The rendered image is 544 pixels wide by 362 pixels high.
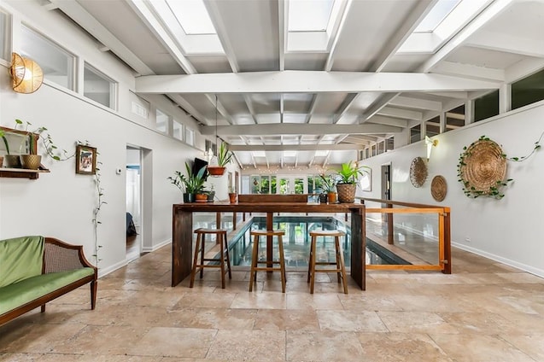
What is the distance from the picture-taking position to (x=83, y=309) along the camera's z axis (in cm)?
257

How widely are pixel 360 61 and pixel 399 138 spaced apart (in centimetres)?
484

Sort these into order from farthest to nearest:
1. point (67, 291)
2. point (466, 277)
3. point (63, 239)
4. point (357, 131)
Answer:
point (357, 131) → point (466, 277) → point (63, 239) → point (67, 291)

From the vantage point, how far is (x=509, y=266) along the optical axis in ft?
12.9

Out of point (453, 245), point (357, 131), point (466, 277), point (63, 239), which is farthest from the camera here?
point (357, 131)

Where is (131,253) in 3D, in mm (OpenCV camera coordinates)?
(-2545, 1319, 4799)

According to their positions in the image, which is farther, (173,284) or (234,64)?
(234,64)

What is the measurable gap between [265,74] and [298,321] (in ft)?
10.9

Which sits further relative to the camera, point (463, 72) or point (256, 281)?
point (463, 72)

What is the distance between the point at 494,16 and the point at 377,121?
15.8 feet

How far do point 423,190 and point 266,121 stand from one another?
454 centimetres

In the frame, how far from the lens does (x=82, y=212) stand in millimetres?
3224

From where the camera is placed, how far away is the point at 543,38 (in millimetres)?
3266

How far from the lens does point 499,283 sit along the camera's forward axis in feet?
10.7

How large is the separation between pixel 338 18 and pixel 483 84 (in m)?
2.89

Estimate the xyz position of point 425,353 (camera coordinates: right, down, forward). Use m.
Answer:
(1.11, 1.24, 1.91)

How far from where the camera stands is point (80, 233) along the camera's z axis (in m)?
3.21

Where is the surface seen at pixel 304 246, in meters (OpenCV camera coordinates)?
(0.80, 1.60, 6.48)

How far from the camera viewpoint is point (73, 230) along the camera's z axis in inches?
122

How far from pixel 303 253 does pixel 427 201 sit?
127 inches

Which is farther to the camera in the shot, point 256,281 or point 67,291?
point 256,281

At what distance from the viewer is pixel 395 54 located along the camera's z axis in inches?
140

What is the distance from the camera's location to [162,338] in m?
2.09
